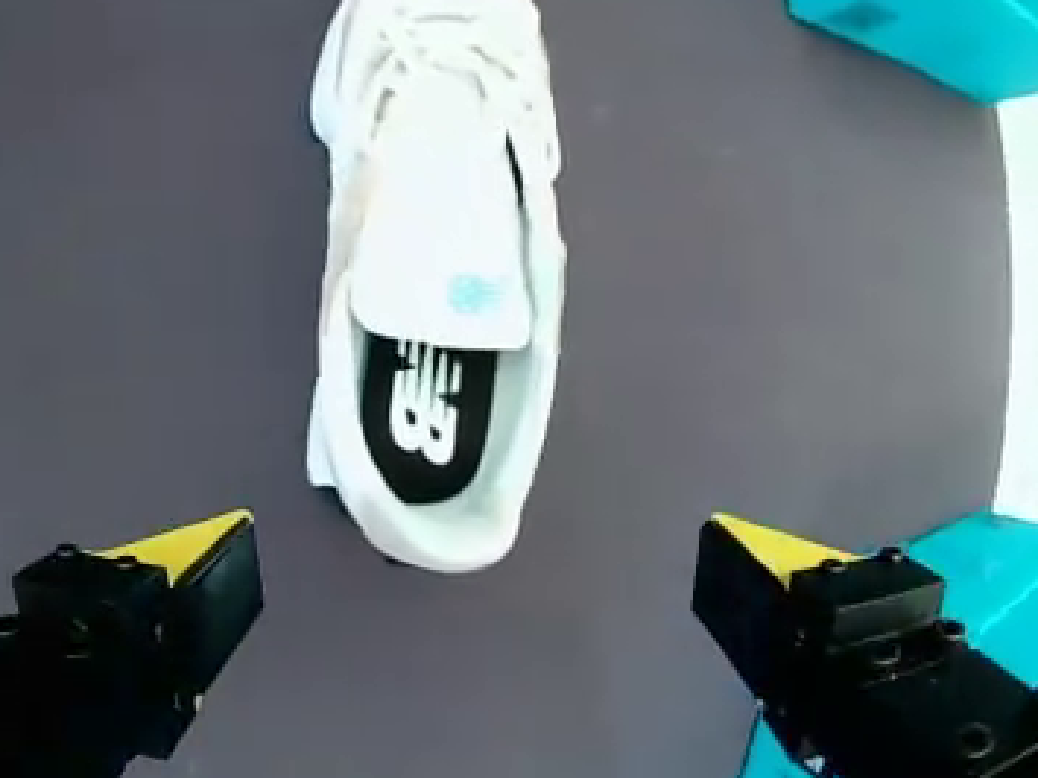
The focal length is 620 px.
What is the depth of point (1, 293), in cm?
24.3
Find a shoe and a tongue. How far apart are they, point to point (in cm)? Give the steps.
Shoe: at (431, 86), depth ≈ 20.9 cm
Tongue: at (437, 267), depth ≈ 20.1 cm
Gap in the image plane ≈ 6.5 cm
Depth gap = 20.9 − 20.1 = 0.8 cm
Distance = √(gap in the image plane² + depth gap²) = √(6.5² + 0.8²) = 6.5 cm
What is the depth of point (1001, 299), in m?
0.45
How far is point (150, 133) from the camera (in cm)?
26.4
